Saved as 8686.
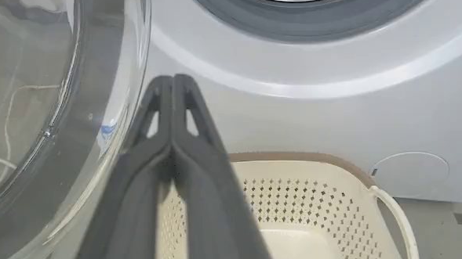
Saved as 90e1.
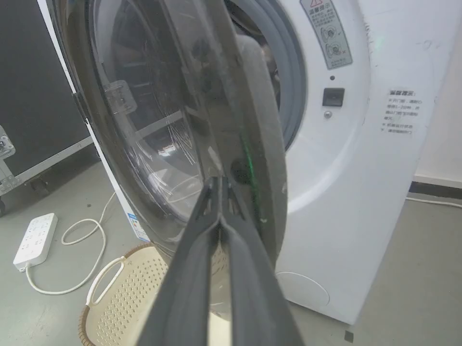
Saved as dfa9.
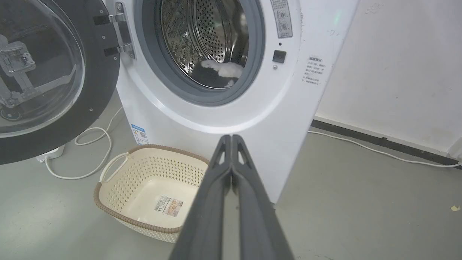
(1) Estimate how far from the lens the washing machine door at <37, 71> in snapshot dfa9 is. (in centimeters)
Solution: 32.5 centimetres
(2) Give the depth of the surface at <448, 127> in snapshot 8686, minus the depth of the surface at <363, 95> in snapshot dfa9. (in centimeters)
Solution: -23.6 centimetres
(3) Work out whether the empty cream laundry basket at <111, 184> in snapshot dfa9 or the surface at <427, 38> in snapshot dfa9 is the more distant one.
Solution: the surface at <427, 38> in snapshot dfa9
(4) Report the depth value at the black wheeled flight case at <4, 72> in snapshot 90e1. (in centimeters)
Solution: 76.6 centimetres
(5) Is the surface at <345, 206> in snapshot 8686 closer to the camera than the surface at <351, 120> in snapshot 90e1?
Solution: no
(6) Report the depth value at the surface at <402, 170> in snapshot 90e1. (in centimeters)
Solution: 28.1 centimetres
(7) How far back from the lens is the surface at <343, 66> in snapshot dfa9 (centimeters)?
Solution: 77.2 centimetres
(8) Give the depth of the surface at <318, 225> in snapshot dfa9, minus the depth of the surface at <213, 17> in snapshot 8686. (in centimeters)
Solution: 11.0 centimetres
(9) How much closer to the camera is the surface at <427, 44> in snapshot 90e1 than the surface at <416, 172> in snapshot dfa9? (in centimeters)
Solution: 55.3 centimetres
